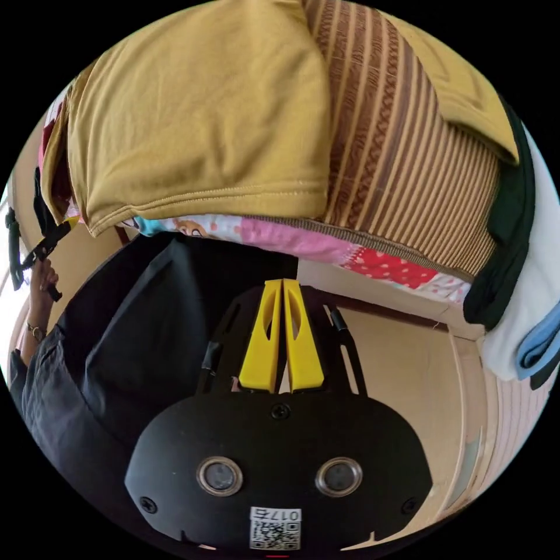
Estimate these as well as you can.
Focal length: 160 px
### From the camera, how far is the spot at pixel [352, 146]? No need to be exact. Reply in plain English.
The range from the camera to the spot at pixel [352, 146] is 104 millimetres.

### what depth is the spot at pixel [158, 179] at
No need to be exact. Reply in plain English.
From where the picture was taken, the spot at pixel [158, 179] is about 136 millimetres away.

### The spot at pixel [216, 178] — depth? No need to be exact. Reply in plain English.
The image puts the spot at pixel [216, 178] at a depth of 134 millimetres.

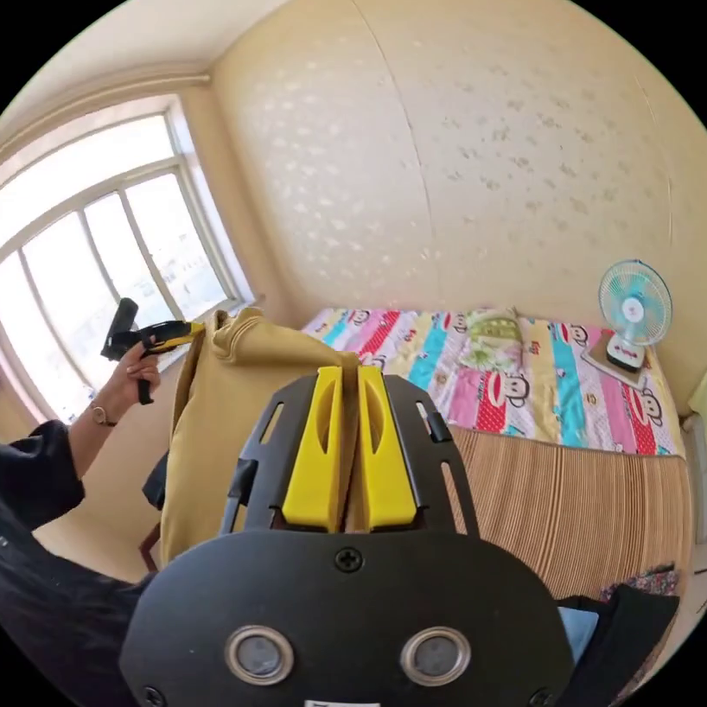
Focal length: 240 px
### From the camera, how far is the spot at pixel [411, 200]? No need to be exact. Reply in plain English.
The range from the camera to the spot at pixel [411, 200] is 1424 millimetres.

### what depth is the spot at pixel [232, 200] at
No need to be exact. Reply in plain English.
From where the picture was taken, the spot at pixel [232, 200] is about 1892 millimetres away.

### The spot at pixel [328, 330] — depth? No need to be exact. Reply in plain English.
The image puts the spot at pixel [328, 330] at a depth of 2027 millimetres.

